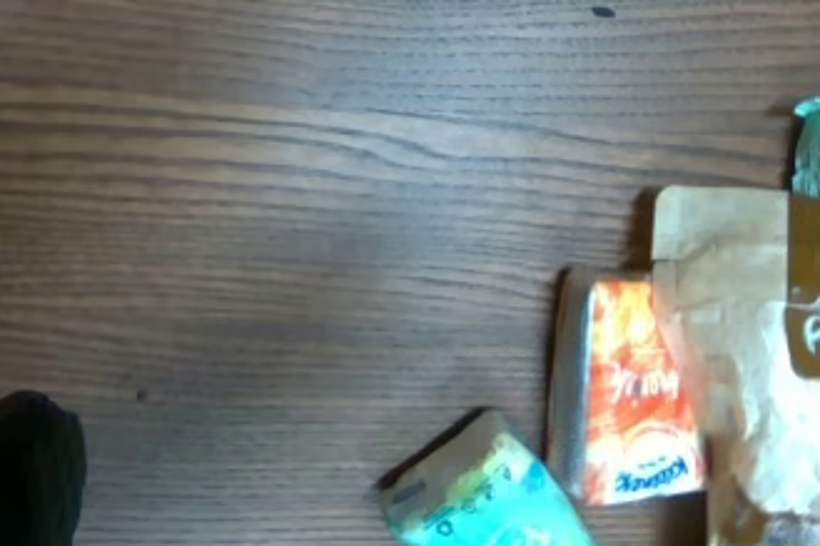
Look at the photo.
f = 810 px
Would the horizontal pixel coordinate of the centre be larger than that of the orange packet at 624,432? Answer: no
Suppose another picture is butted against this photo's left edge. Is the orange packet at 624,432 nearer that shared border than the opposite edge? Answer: no
